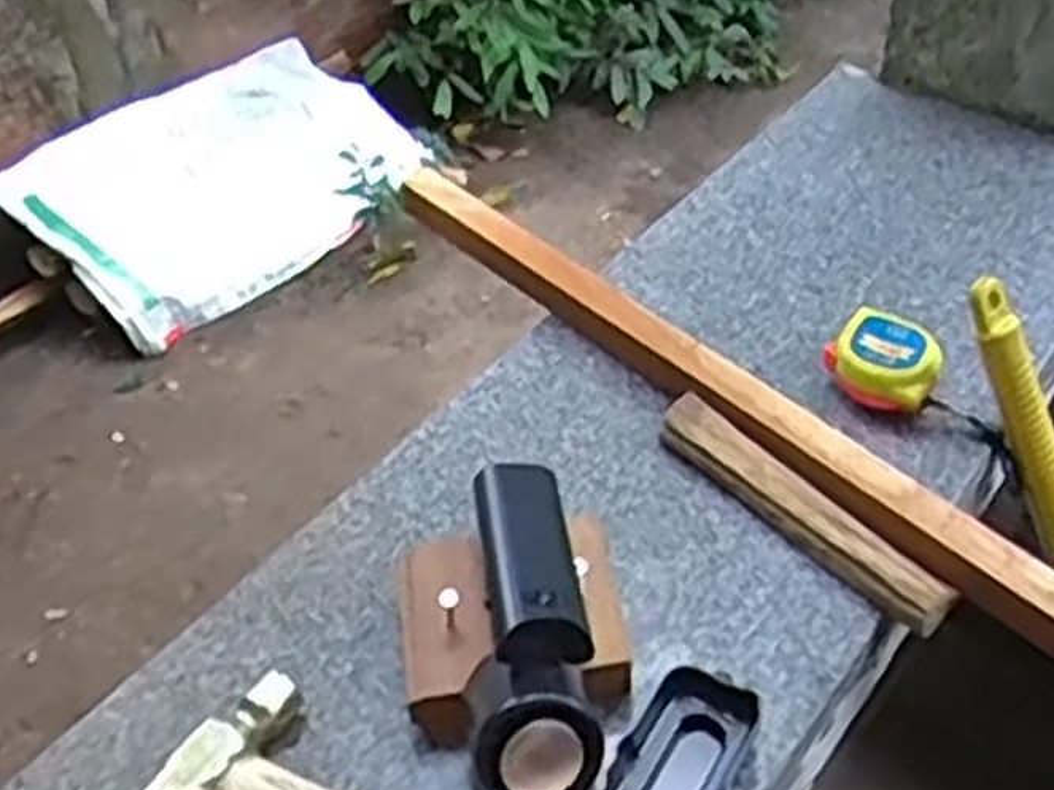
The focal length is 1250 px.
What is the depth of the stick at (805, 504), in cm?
71.1
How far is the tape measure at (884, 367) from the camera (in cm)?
79.7
